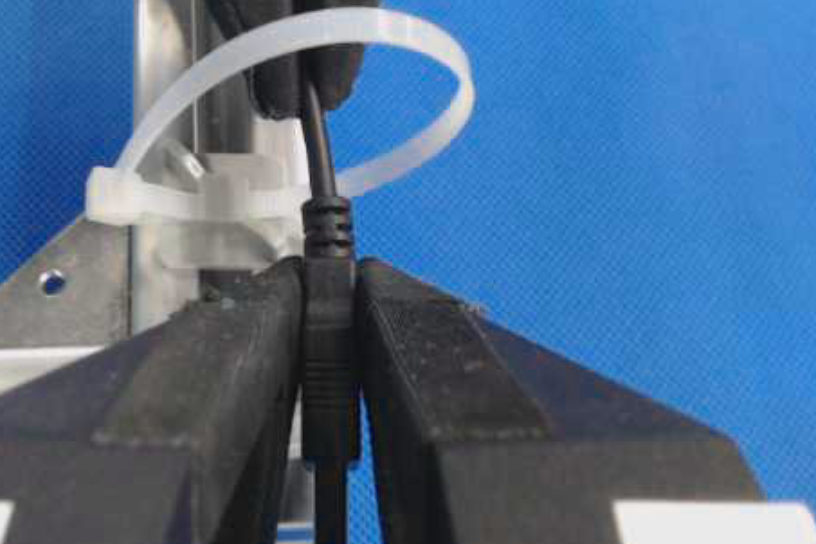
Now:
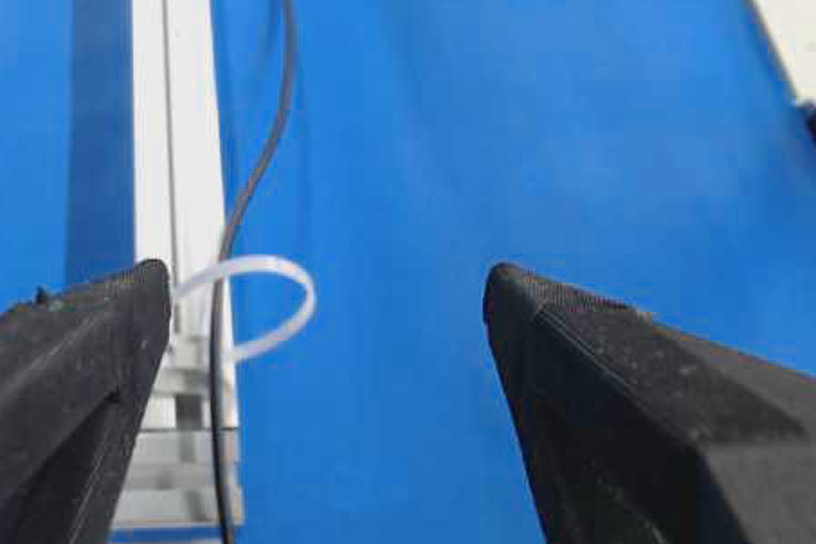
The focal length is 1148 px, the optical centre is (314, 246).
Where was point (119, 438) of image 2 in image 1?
on the gripper
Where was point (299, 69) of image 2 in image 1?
out of view
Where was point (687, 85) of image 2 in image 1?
out of view
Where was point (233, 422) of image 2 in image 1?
hidden
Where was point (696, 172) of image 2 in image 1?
out of view
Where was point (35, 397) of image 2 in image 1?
on the gripper
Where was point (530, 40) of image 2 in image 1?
out of view
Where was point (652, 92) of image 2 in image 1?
out of view
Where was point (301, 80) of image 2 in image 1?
out of view
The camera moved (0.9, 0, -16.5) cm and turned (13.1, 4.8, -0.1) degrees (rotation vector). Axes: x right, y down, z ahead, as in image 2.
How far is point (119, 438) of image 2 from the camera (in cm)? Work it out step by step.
Same point in image 1: it moves with the camera, so can't triangulate
Depth by eye ≈ 13.9 cm
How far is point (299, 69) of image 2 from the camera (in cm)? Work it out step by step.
Same point in image 1: out of view, so can't triangulate
Depth by eye ≈ 46.6 cm
